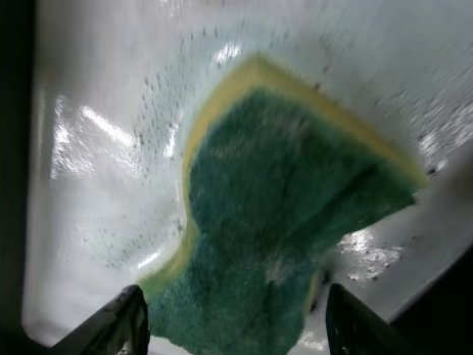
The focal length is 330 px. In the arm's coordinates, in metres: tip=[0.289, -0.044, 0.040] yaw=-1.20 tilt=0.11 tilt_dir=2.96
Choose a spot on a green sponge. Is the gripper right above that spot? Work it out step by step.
Green sponge: pixel (287, 205)
Spot straight below the gripper: (237, 259)
Offset right in the image ~ 0.014 m
Offset up in the image ~ 0.020 m
Image right, in the arm's axes = (cos(yaw), sin(yaw)) = (cos(-1.20), sin(-1.20)) = (0.362, -0.932)
Image up, in the arm's axes = (-sin(yaw), cos(yaw)) = (0.932, 0.362)
Move = offset right * image right + offset up * image up = 0.014 * (0.362, -0.932) + 0.020 * (0.932, 0.362) = (0.024, -0.006) m
Goal = tip + move = (0.289, -0.044) + (0.024, -0.006) = (0.313, -0.050) m
Length of the move = sqrt(0.024**2 + (-0.006)**2) = 0.025 m
Lined up (within 0.02 m)? 0.025 >= 0.02, so no
